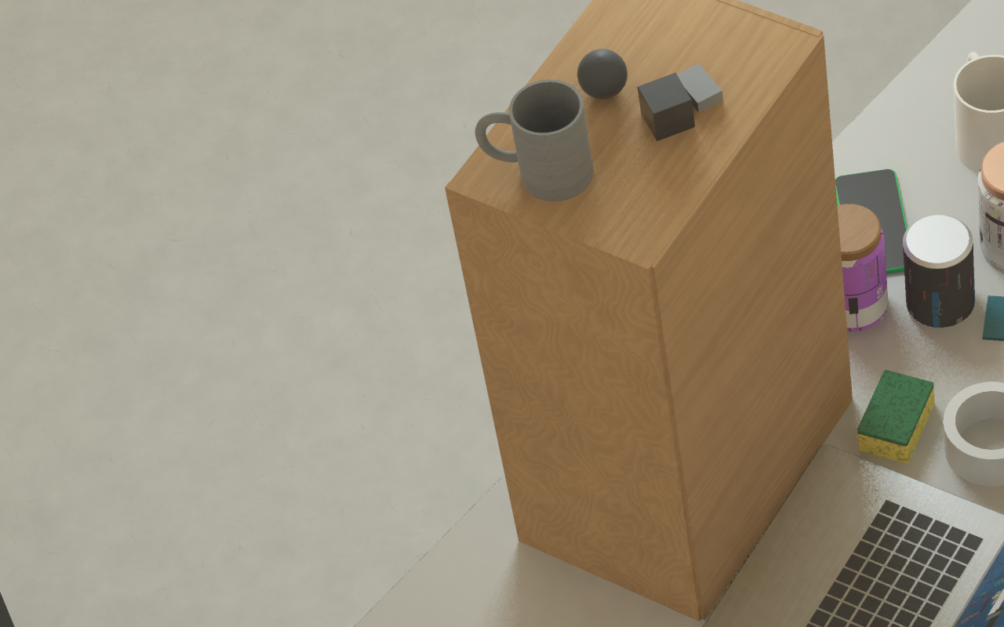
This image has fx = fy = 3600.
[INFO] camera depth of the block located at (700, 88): 3.34 metres
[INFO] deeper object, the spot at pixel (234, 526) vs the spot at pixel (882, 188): the spot at pixel (234, 526)
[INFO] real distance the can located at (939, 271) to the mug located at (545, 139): 0.71 metres
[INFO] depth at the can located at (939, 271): 3.79 metres
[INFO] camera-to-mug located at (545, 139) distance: 3.23 metres
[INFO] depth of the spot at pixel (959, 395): 3.75 metres
